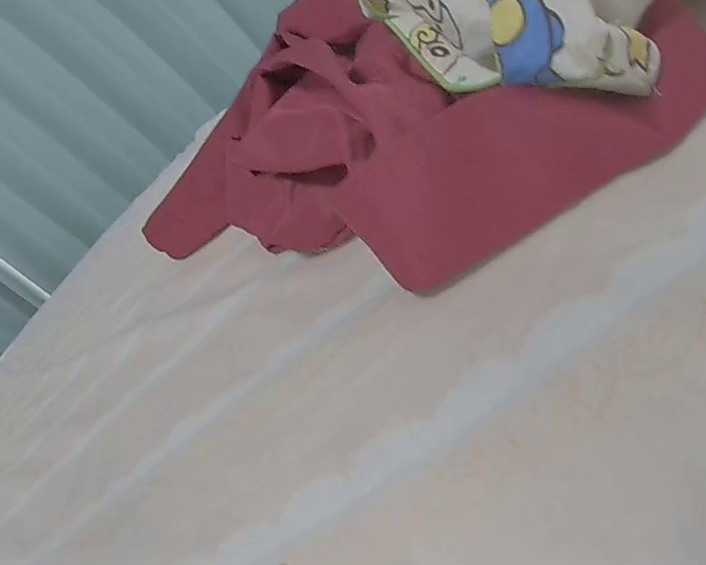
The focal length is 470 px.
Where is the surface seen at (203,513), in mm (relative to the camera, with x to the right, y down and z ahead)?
(-53, 83, 152)

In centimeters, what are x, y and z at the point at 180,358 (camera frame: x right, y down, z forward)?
(-9.8, 4.1, 25.8)

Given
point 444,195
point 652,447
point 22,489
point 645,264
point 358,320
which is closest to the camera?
point 652,447

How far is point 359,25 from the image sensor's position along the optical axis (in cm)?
30.2

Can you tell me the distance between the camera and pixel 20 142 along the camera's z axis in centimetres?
124.8

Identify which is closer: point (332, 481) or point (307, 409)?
point (332, 481)

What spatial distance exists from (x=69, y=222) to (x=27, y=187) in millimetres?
177

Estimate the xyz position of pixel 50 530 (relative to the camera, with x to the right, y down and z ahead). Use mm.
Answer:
(-178, 141, 214)

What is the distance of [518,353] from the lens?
12.9cm

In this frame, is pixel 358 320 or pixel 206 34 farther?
pixel 206 34

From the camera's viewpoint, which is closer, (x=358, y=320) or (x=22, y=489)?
(x=358, y=320)

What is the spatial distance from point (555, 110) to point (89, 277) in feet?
2.652

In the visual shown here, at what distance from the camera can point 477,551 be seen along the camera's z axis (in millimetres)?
94

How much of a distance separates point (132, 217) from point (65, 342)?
0.403 meters

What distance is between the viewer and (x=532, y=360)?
0.409 feet

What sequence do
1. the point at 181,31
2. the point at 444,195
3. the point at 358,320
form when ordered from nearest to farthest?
the point at 444,195, the point at 358,320, the point at 181,31

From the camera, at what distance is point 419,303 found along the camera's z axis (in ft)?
0.550

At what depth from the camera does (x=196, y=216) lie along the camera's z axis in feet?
1.209

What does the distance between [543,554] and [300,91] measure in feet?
0.783

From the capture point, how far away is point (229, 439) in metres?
0.174

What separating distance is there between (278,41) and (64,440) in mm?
340

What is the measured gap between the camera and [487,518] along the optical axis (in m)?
0.099

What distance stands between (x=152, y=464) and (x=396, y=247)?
14.7 cm
